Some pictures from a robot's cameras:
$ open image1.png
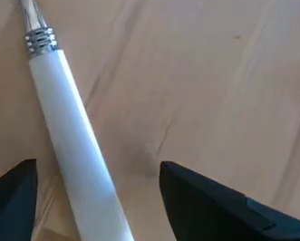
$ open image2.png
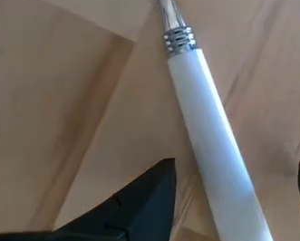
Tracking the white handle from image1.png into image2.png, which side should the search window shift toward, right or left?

Right.

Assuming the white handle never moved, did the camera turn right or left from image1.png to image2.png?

Left.

